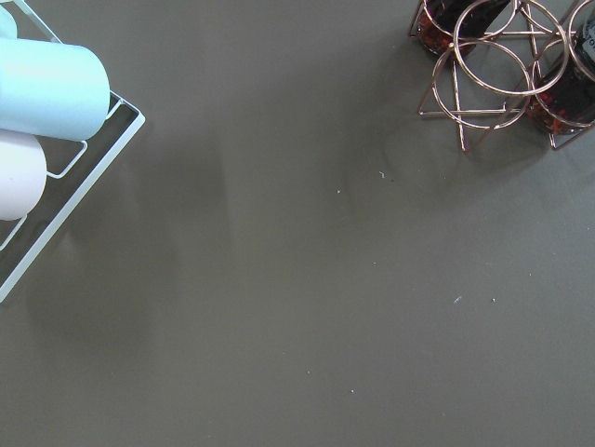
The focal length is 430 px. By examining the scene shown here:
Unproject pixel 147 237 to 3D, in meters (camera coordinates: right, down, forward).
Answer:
(-0.145, 0.011, 0.417)

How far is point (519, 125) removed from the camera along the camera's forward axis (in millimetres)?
436

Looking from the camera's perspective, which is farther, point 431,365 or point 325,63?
point 325,63

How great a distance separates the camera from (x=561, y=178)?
0.42m

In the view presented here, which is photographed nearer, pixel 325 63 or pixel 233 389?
pixel 233 389

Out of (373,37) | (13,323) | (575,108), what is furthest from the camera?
(373,37)

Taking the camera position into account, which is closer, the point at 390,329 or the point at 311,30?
the point at 390,329

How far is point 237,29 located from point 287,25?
54 millimetres

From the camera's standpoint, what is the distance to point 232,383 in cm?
38.8

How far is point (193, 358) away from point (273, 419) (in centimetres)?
9.0

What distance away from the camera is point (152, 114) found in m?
0.44

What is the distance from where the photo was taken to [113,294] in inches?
15.97

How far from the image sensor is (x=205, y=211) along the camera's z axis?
421 mm

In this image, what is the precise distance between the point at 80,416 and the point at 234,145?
0.940 ft

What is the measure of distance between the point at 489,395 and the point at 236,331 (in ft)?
0.76

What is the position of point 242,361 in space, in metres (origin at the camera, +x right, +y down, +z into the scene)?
(-0.050, 0.123, 0.391)

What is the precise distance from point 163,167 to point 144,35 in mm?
151

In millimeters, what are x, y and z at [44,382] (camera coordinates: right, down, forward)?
(-230, 141, 390)

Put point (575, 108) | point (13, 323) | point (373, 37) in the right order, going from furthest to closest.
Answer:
point (373, 37), point (13, 323), point (575, 108)

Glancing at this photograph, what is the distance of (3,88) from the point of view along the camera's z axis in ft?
0.94

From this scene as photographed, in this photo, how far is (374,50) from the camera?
455mm

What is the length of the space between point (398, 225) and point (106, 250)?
28.1 cm

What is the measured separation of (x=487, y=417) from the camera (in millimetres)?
379
